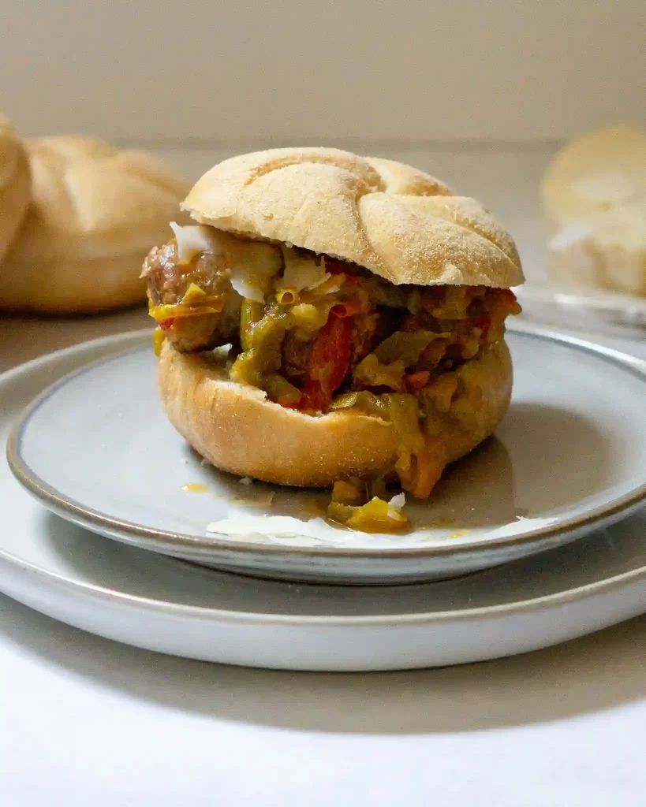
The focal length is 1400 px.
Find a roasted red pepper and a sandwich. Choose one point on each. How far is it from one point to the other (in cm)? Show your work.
Roasted red pepper: pixel (327, 363), depth ≈ 43.1 cm
Sandwich: pixel (334, 325), depth ≈ 43.1 cm
Offset in the image plane ≈ 1.2 cm
Depth offset = 43.1 - 43.1 = 0.0 cm
Distance = √(offset in the image plane² + depth offset²) = √(1.2² + 0.0²) = 1.2 cm
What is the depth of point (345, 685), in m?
0.352
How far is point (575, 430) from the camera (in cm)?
46.1
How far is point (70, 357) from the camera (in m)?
0.545
